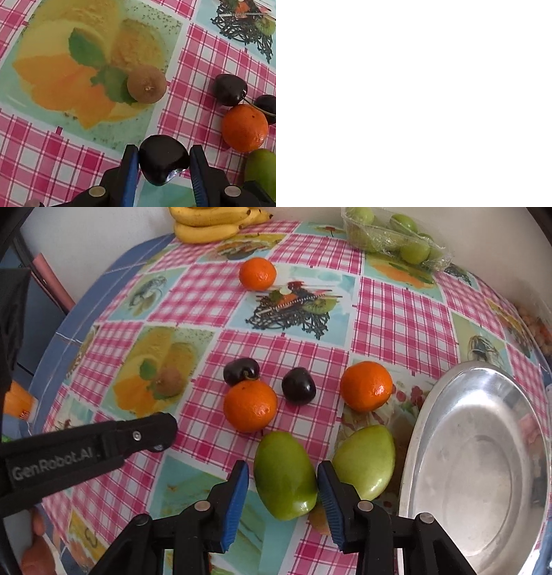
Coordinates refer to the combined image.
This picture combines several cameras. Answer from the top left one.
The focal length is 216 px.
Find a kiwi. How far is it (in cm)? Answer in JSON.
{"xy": [146, 85], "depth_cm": 13.0}
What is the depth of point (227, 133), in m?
0.150
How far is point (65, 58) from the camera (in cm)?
13.6
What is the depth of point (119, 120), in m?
0.142
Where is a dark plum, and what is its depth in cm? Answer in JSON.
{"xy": [163, 164], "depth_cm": 11.3}
